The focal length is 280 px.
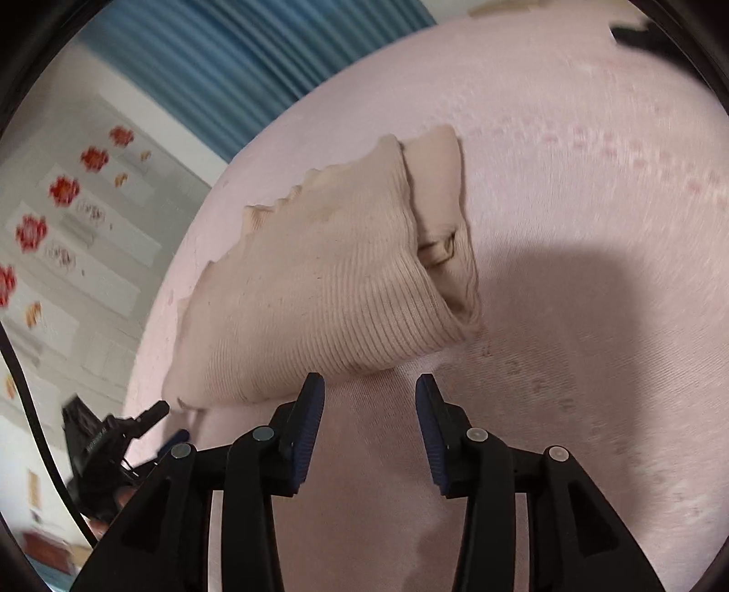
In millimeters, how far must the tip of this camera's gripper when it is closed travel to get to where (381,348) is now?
21

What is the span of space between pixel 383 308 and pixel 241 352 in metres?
0.122

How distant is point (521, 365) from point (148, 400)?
0.600m

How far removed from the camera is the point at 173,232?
5.373 feet

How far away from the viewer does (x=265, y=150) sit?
722mm

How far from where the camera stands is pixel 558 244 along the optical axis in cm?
12.7

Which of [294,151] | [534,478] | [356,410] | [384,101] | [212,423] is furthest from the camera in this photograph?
[294,151]

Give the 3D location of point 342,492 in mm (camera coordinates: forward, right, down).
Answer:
(129, -15, 99)

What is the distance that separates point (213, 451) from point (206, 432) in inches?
7.82

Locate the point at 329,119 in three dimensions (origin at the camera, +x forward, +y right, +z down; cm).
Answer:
(50.1, -8.9, -41.3)

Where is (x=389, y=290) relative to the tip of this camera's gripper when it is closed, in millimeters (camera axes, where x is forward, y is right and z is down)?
(8, 8, -46)

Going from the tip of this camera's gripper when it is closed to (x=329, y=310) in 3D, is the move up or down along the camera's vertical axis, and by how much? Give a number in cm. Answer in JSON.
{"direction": "up", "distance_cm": 3.6}

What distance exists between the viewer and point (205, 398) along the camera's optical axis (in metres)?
0.218

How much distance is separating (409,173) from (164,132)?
2.571m

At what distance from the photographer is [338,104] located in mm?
548

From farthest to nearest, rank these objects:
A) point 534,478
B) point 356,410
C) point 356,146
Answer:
point 356,146 > point 356,410 > point 534,478

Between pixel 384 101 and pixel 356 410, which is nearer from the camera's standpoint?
pixel 356 410

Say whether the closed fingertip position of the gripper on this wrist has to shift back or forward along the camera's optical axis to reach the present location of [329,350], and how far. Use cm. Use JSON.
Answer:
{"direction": "forward", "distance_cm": 2.2}

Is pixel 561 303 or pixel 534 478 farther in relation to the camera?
pixel 561 303

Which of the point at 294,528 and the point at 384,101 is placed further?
the point at 384,101

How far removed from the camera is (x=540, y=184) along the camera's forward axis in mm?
149

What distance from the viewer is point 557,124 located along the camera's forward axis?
0.526 feet

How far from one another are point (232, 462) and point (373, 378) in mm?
97

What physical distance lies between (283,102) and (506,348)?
2.141 meters

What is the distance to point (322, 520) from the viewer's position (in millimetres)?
125

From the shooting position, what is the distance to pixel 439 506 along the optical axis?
0.329 ft

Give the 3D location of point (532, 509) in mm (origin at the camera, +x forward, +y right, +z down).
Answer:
(55, 47, 58)
